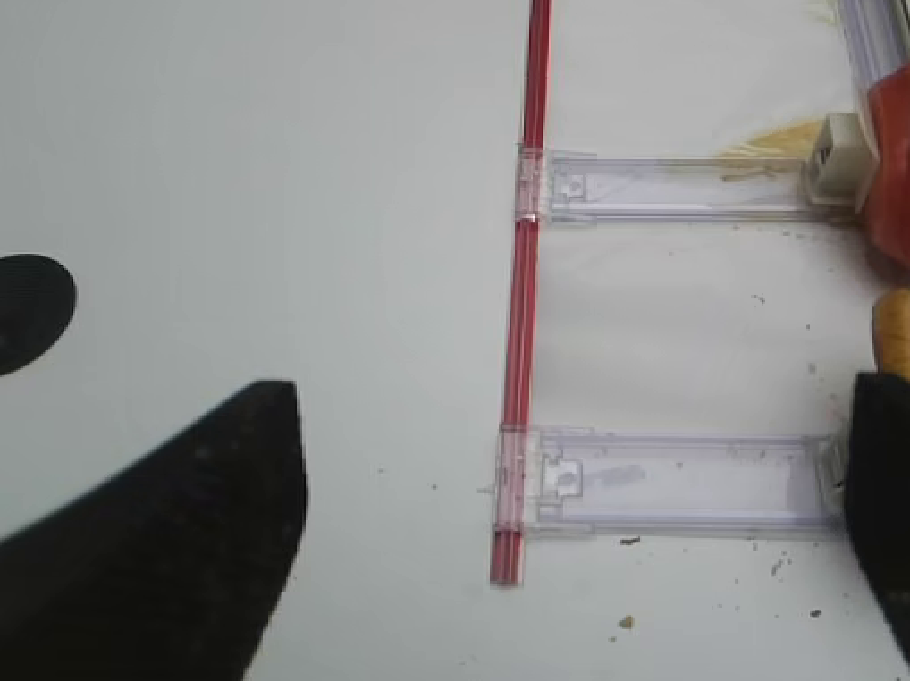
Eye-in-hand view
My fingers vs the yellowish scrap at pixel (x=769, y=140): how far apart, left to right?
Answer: right 9.8 centimeters
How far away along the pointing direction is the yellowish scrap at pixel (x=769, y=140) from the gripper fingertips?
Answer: 30.5 centimeters
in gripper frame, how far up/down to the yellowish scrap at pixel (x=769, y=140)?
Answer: down 4.1 centimeters
